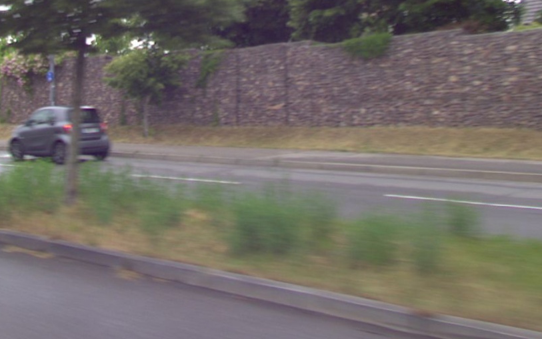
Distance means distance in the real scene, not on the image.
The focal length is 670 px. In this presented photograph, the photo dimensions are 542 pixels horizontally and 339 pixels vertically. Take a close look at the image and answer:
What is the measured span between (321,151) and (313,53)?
376cm

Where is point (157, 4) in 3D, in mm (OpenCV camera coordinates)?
(-1292, -1822, 7357)

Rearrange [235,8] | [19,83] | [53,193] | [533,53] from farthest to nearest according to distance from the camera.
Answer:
[19,83], [533,53], [53,193], [235,8]

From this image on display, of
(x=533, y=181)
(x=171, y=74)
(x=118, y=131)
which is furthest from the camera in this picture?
(x=171, y=74)

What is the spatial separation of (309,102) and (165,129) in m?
6.27

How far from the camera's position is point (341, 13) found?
77.9 ft

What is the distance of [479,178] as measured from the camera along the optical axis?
13896 millimetres

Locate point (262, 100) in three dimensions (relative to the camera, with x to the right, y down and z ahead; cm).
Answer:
(-34, -239, 2377)

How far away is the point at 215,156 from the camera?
19.2 metres

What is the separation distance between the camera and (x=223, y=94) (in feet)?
80.7

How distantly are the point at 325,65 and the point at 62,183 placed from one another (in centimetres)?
1409

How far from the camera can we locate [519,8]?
23832mm

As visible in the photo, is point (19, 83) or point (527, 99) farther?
point (19, 83)

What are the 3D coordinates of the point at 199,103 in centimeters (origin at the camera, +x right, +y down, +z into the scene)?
(-273, -245, 2511)

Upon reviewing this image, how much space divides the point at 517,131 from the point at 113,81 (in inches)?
627

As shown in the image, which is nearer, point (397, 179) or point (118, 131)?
point (397, 179)

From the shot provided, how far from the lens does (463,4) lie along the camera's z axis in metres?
21.9

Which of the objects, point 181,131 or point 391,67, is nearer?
point 391,67

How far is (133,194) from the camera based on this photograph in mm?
9514

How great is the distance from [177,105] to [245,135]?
11.8ft

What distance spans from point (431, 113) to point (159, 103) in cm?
985

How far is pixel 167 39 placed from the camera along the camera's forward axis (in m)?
8.16

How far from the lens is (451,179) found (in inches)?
559
